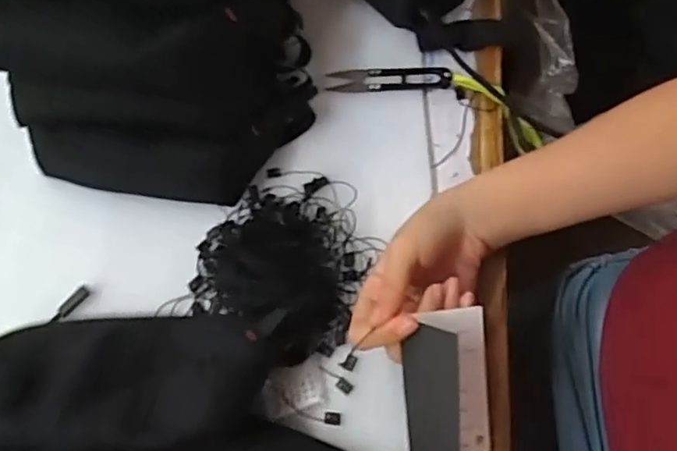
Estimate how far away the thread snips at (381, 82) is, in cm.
50.2
